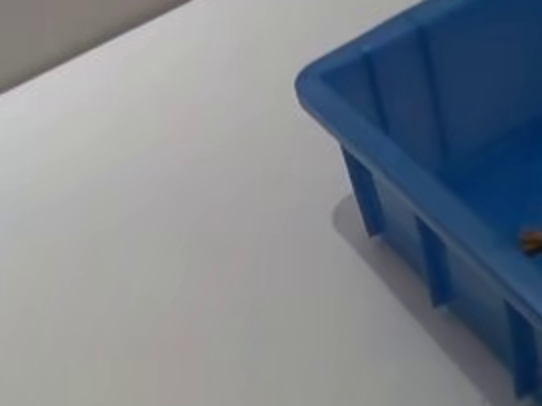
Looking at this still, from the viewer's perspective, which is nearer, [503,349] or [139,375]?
[503,349]

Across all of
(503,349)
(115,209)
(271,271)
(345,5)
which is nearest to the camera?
(503,349)

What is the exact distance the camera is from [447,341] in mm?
262

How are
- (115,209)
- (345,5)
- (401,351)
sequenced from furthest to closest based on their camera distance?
1. (345,5)
2. (115,209)
3. (401,351)

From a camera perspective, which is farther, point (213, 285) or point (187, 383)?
point (213, 285)

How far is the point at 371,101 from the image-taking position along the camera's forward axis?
278 millimetres

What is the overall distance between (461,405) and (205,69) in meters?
0.259

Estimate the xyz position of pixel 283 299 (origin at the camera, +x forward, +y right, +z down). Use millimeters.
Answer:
(297, 4, 36)

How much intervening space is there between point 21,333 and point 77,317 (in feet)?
0.081

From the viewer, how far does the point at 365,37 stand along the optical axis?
275 millimetres

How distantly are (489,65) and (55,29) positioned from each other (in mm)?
306

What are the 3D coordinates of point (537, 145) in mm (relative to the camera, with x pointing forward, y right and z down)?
(312, 105, -23)

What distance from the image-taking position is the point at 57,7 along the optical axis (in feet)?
1.618

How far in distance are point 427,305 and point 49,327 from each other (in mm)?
153

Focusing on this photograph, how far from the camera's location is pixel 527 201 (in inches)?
11.42

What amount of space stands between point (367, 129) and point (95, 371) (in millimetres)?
142

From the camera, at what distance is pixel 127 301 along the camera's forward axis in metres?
0.320

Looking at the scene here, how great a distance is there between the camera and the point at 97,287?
332mm

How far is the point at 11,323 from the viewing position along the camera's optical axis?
12.99 inches

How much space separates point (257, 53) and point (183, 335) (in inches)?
7.71

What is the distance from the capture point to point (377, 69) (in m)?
0.273

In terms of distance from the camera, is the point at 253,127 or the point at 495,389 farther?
the point at 253,127

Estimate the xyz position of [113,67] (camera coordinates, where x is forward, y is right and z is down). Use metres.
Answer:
(0.472, -0.095, -0.082)
